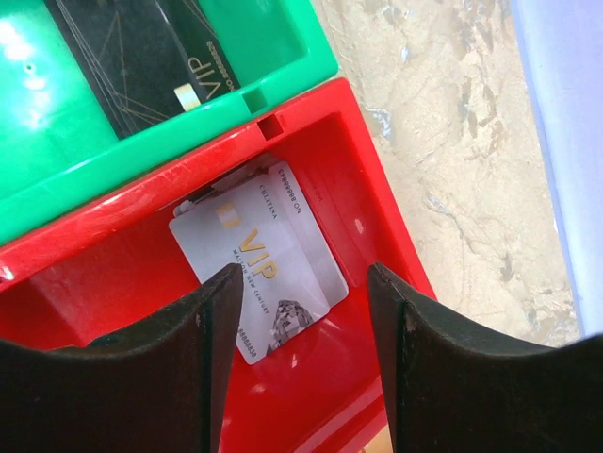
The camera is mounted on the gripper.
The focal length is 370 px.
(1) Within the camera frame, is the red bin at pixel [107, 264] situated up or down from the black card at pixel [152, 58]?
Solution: down
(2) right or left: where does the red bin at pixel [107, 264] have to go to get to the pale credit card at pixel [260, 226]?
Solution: right
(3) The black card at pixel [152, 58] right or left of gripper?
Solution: left
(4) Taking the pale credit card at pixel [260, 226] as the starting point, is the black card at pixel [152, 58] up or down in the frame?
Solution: up
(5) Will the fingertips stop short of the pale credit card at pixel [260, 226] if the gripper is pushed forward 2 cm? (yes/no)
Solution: yes
